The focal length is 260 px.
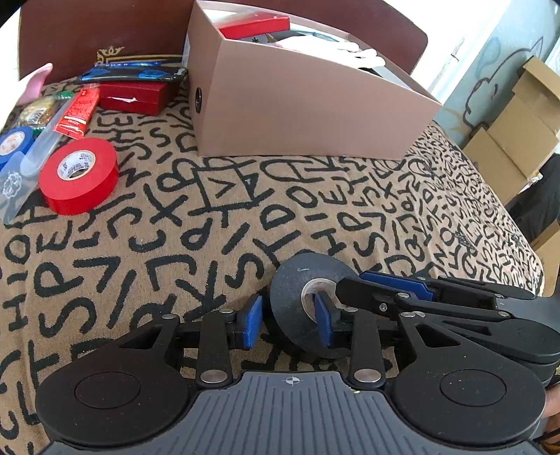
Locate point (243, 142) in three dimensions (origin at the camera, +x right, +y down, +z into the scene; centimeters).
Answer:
(-4.6, -9.3, 23.9)

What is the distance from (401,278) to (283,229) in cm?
10.0

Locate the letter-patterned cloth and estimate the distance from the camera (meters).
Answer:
(209,216), 0.193 meters

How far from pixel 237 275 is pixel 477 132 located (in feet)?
4.545

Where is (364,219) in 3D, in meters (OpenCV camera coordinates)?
(0.075, -0.020, 0.261)

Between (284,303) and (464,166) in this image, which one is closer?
(284,303)

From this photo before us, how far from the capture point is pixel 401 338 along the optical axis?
0.083 meters

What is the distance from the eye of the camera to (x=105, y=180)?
15.8 cm

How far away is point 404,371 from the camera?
58 millimetres

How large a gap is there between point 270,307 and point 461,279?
0.490 ft

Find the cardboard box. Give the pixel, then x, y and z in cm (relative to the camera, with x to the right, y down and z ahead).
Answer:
(308, 112), at (1.6, -12.2, 23.2)

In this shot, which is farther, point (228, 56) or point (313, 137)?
point (313, 137)

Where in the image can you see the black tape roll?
[308, 301]

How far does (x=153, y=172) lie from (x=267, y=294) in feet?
0.468

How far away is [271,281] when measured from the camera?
0.163m

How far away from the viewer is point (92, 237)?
5.70 inches

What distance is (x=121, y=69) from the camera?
214 millimetres

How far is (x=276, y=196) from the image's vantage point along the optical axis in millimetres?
233

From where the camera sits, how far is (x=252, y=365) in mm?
140
